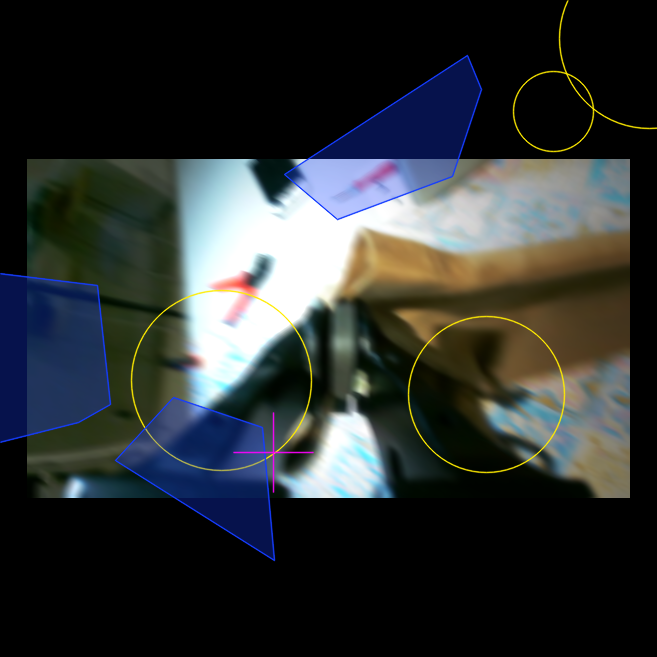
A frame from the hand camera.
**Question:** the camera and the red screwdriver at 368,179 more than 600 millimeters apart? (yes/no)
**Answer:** no

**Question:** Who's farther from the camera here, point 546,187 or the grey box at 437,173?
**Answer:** the grey box at 437,173

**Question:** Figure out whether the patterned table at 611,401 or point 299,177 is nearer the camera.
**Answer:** the patterned table at 611,401

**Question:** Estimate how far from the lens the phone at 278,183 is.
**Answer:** approx. 609 millimeters

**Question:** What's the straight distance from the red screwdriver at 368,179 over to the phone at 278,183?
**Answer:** approx. 230 millimeters

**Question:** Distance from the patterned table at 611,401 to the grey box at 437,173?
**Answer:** approx. 356 millimeters

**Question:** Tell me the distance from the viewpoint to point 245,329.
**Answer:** approx. 607 millimeters

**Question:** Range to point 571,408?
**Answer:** approx. 283 millimeters

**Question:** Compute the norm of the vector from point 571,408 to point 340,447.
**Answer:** approx. 309 millimeters

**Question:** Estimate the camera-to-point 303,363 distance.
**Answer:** approx. 88 millimeters

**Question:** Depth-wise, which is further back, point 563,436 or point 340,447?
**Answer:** point 340,447

